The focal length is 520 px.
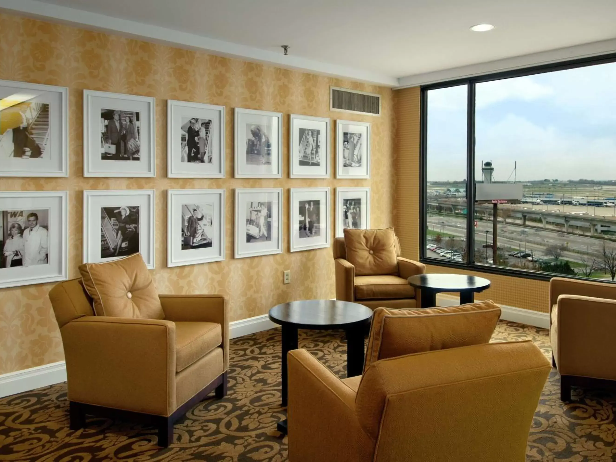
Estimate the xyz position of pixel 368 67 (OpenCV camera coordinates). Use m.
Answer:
(0.66, -1.81, 5.73)

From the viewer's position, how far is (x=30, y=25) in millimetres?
3701

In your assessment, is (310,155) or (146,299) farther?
(310,155)

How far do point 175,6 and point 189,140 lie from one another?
1.19 metres

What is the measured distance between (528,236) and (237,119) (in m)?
3.27

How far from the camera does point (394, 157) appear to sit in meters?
6.60

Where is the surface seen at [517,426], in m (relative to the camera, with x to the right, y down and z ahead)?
(0.83, 0.78, 2.05)

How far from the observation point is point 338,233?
5.97 metres

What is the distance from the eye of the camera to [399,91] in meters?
6.49

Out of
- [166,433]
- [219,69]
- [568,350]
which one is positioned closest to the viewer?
[166,433]

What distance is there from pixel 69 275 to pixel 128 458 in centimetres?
169

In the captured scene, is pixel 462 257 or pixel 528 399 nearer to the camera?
pixel 528 399

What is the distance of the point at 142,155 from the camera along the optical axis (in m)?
4.33

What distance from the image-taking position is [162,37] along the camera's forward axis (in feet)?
14.0

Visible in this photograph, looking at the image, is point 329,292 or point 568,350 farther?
point 329,292

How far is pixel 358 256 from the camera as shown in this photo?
17.7 feet

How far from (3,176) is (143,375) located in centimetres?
179

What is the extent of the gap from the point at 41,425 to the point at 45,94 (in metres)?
2.26

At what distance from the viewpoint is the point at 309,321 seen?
321 cm

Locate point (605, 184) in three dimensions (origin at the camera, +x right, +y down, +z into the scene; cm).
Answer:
(285, -45, 493)

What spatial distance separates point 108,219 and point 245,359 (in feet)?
5.23

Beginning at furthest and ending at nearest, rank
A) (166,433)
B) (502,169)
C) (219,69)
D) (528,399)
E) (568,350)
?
(502,169) > (219,69) > (568,350) > (166,433) > (528,399)

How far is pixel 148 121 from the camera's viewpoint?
435 centimetres
